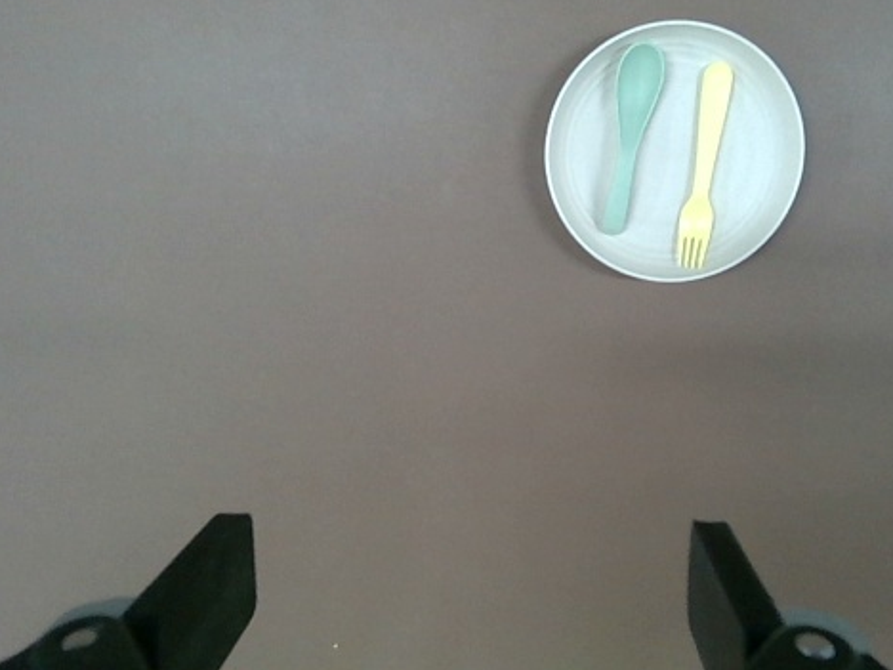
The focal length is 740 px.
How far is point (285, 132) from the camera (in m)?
0.60
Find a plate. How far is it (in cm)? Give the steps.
Position in the image: (762, 155)
Edges: (675, 21), (675, 281)
Apparent span = 281 - 21 = 260 px
Actual span ≈ 20.3 cm
Depth = focal length * actual span / apparent span = 740 * 20.3 / 260 = 57.8 cm
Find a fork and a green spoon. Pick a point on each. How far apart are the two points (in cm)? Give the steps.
Fork: at (697, 216), depth ≈ 59.1 cm
Green spoon: at (642, 65), depth ≈ 56.7 cm
Offset across the image ≈ 12.3 cm
Depth offset = 59.1 - 56.7 = 2.4 cm
Total distance = sqrt(offset across the image^2 + depth offset^2) = sqrt(12.3^2 + 2.4^2) = 12.5 cm
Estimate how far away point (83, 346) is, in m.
0.63
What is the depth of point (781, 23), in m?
0.57
